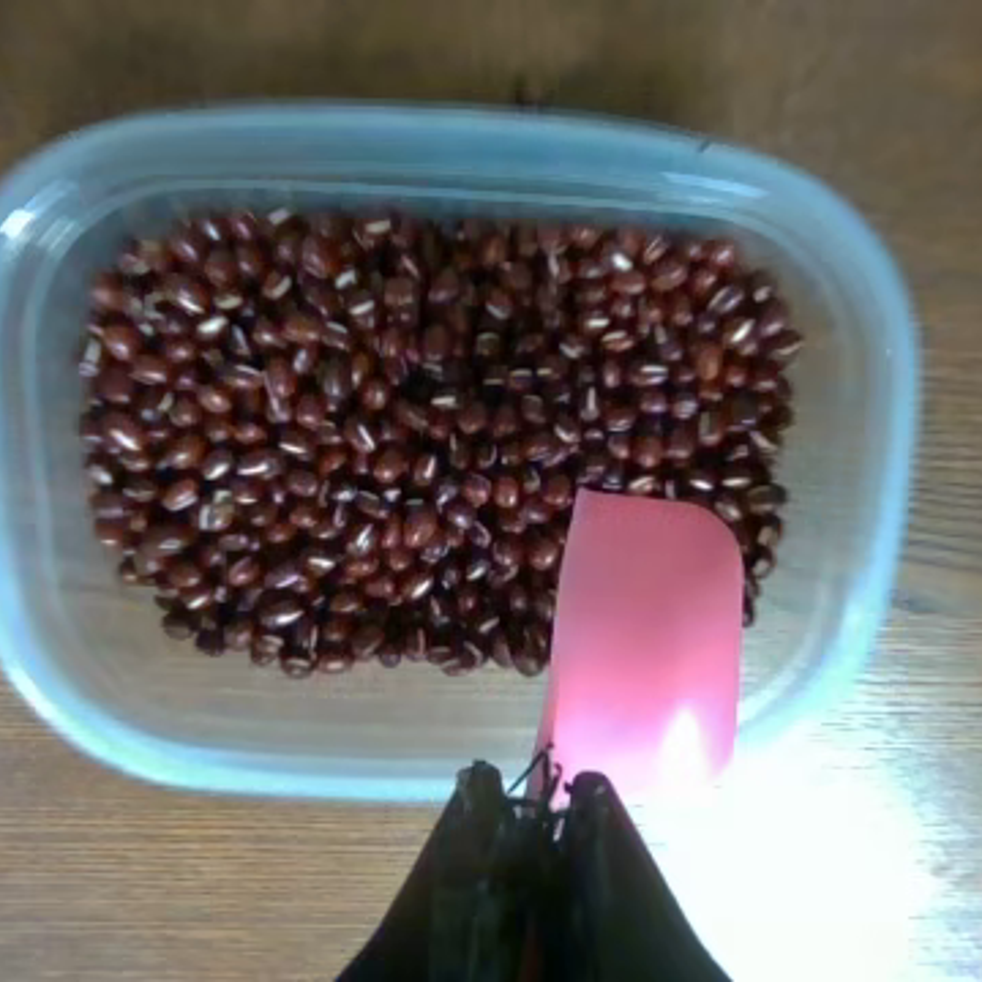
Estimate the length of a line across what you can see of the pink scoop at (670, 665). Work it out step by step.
Actual span ~ 2.4 cm
Endpoints: (552, 643), (740, 678)
Apparent span = sqrt((740 - 552)**2 + (678 - 643)**2) = 191 px
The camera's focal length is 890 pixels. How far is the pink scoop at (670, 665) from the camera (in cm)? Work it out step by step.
Distance = focal length * actual span / apparent span = 890 * 2.4 / 191 = 11.2 cm
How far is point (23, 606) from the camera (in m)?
0.152
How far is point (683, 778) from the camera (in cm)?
10.7
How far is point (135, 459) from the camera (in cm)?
16.6
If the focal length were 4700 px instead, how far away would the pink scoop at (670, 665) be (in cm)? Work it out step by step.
Distance = focal length * actual span / apparent span = 4700 * 2.4 / 191 = 59.1 cm
